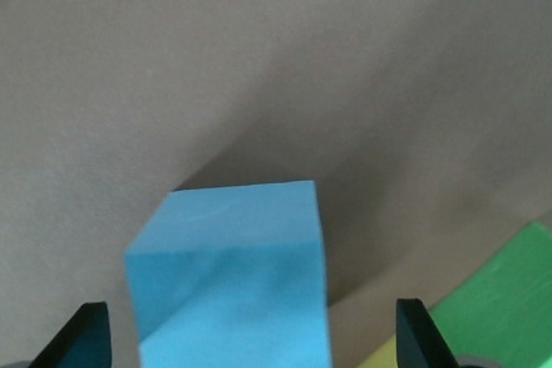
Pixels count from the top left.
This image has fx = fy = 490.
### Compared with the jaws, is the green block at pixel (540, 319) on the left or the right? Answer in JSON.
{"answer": "right"}

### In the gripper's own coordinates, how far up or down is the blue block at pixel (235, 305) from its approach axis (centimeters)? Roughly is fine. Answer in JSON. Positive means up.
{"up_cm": 1}

